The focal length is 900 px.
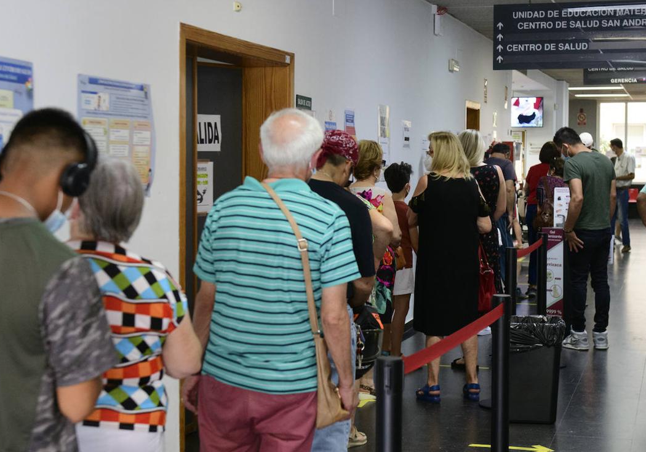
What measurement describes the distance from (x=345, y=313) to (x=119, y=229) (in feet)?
2.44

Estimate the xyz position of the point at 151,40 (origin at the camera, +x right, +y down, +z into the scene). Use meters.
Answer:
(-0.75, -0.81, 3.93)

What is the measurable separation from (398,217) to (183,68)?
7.42 feet

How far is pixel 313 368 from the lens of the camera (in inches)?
101

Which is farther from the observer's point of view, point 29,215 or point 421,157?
point 421,157

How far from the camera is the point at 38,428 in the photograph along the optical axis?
69.1 inches

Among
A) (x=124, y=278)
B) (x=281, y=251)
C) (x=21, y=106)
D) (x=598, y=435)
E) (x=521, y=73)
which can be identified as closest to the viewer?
(x=124, y=278)

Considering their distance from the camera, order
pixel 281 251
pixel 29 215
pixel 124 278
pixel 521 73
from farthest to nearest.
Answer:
pixel 521 73
pixel 281 251
pixel 124 278
pixel 29 215

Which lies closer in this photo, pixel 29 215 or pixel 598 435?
pixel 29 215

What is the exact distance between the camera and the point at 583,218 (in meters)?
7.23

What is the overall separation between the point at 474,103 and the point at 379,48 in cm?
366

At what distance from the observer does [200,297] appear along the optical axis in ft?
8.86

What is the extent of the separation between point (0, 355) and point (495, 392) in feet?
8.25

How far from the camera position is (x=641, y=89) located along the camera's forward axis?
971 inches

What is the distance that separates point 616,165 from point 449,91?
885 centimetres

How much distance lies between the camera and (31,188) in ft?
5.75

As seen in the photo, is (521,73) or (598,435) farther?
(521,73)

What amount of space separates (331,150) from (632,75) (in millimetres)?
9985

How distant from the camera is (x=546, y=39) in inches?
320

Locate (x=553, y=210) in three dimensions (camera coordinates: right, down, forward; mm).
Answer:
(2027, -135, 7972)

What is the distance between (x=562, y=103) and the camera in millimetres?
20568

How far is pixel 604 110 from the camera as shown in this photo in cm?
2835

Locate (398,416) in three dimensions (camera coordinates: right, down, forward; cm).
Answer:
(21, 52, 247)
